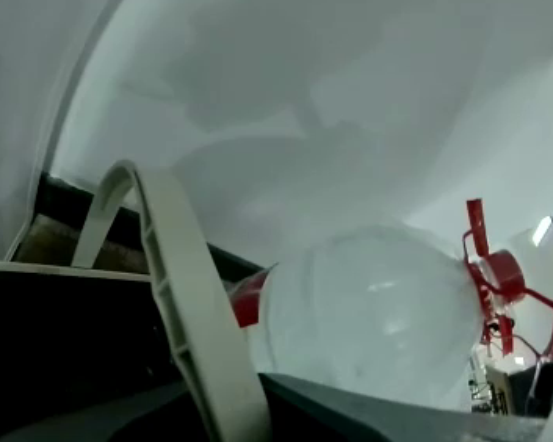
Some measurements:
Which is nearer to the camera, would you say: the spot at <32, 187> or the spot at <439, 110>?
The spot at <32, 187>

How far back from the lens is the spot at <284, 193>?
344 mm

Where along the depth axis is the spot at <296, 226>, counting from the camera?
410 mm

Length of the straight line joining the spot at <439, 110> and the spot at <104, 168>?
423 mm

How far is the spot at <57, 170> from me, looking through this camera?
222 mm

